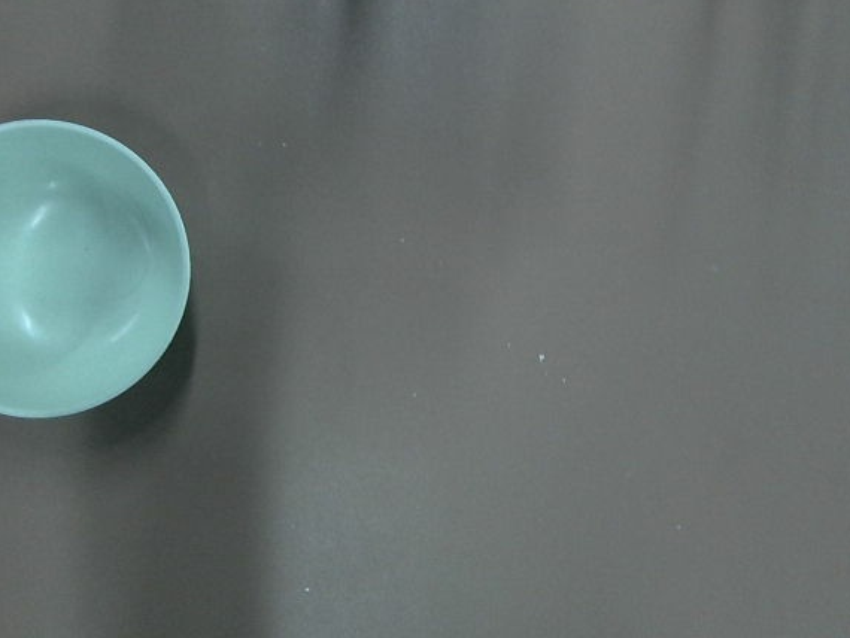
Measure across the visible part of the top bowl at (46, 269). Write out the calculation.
Physical size ≈ 13.5 cm
Edges: (46, 121), (46, 416)
Apparent size = 416 − 121 = 295 px
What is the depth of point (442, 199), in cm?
38.2
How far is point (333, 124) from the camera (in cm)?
37.9
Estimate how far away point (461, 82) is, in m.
0.38
